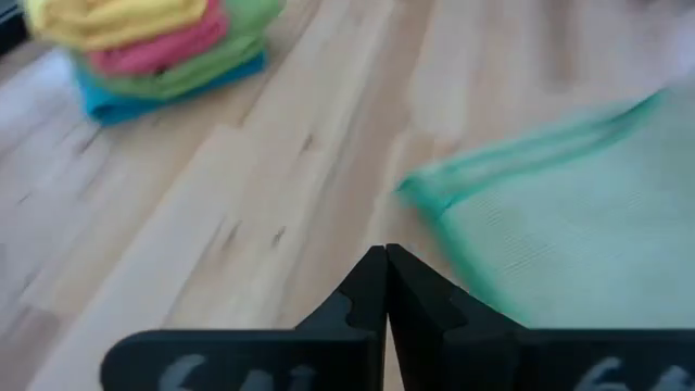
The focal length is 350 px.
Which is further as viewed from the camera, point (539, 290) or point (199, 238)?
point (199, 238)

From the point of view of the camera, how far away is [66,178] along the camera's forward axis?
0.230 meters

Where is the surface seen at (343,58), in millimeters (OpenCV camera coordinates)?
(-6, -122, 303)

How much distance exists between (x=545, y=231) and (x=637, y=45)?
237 mm

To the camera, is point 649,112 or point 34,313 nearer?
point 34,313

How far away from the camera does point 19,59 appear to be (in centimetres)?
31.0

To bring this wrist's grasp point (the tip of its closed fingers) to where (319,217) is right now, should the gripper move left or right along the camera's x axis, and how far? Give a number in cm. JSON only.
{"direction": "left", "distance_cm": 2.9}

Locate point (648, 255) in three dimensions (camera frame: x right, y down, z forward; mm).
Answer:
(165, 32, 193)

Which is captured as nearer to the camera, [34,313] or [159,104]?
[34,313]

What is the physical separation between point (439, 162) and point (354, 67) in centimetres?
11.9

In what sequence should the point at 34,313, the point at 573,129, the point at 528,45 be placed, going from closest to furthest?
the point at 34,313 → the point at 573,129 → the point at 528,45

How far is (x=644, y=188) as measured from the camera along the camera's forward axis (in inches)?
8.62

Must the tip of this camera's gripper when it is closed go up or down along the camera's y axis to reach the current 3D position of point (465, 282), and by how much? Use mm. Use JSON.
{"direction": "down", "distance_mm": 26}

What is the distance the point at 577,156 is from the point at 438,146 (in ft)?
0.305

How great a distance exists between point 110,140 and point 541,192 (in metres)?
0.296

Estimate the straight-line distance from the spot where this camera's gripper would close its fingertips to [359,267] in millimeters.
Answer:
24

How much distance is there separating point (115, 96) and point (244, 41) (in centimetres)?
10.0

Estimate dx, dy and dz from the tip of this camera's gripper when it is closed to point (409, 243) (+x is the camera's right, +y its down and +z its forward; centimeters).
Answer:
(2.3, 0.6, 9.0)

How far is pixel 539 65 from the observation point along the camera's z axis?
0.294 metres

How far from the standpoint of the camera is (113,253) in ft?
0.650

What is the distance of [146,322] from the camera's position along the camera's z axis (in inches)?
6.92

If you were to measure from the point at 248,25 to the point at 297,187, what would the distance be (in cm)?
14.2

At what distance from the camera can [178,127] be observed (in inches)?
10.11

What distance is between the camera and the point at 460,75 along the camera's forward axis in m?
0.288

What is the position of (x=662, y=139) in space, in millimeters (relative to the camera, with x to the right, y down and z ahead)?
(218, -41, 243)

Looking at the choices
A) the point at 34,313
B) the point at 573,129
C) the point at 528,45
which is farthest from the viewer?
the point at 528,45

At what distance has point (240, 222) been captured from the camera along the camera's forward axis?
20.9cm
